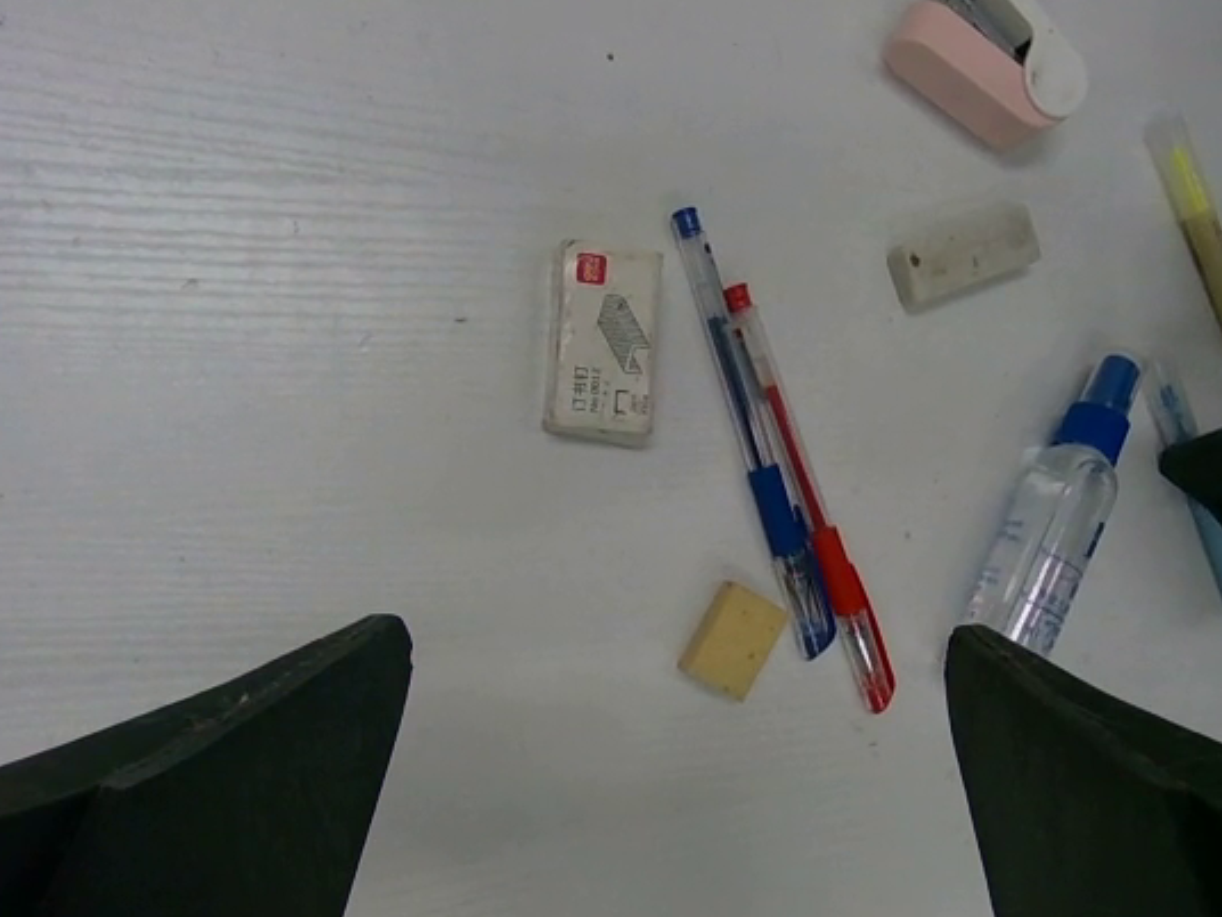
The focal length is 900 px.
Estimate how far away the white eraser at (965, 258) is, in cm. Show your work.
Actual size ≈ 2.2 cm
Edges: (951, 223), (976, 284)
Apparent size = √((976 − 951)² + (284 − 223)²) = 66 px
Distance from the camera = focal length × actual size ÷ apparent size = 900 × 2.2 ÷ 66 = 30.0 cm
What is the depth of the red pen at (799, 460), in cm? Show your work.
Actual size ≈ 14.8 cm
Edges: (739, 287), (886, 709)
Apparent size = √((886 − 739)² + (709 − 287)²) = 447 px
Distance from the camera = focal length × actual size ÷ apparent size = 900 × 14.8 ÷ 447 = 29.8 cm
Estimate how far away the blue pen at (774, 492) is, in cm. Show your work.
Actual size ≈ 14.8 cm
Edges: (690, 207), (821, 651)
Apparent size = √((821 − 690)² + (651 − 207)²) = 463 px
Distance from the camera = focal length × actual size ÷ apparent size = 900 × 14.8 ÷ 463 = 28.8 cm
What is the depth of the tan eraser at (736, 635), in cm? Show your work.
Actual size ≈ 3.2 cm
Edges: (709, 687), (757, 596)
Apparent size = √((757 − 709)² + (687 − 596)²) = 103 px
Distance from the camera = focal length × actual size ÷ apparent size = 900 × 3.2 ÷ 103 = 28.0 cm
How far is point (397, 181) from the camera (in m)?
0.251
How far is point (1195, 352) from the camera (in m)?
0.351
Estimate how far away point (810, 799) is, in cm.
30.1
